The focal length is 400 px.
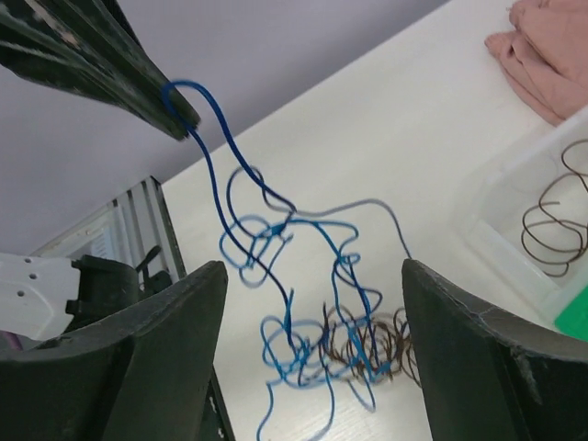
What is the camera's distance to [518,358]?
6.1 cm

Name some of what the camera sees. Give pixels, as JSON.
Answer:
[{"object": "lifted blue strand", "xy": [223, 174]}]

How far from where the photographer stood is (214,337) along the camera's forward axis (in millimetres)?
133

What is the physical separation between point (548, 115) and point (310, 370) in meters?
0.395

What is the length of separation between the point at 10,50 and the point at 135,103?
0.185ft

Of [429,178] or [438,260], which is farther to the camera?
[429,178]

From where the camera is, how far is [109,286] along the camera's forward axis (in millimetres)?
395

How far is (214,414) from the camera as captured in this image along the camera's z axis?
1.383 feet

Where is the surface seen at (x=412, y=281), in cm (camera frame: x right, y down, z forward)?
(3.9, 2.0, 12.9)

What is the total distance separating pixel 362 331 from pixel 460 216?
0.166m

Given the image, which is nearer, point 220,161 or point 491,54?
point 491,54

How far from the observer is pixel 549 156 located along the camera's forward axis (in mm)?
365

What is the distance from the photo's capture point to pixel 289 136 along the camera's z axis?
612 millimetres

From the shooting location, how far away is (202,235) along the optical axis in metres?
0.572

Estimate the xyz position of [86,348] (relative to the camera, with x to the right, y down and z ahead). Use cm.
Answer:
(-3.6, 2.2, 7.0)

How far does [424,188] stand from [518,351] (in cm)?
42.6

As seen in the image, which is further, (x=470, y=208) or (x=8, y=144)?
(x=8, y=144)

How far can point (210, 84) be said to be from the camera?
0.634m
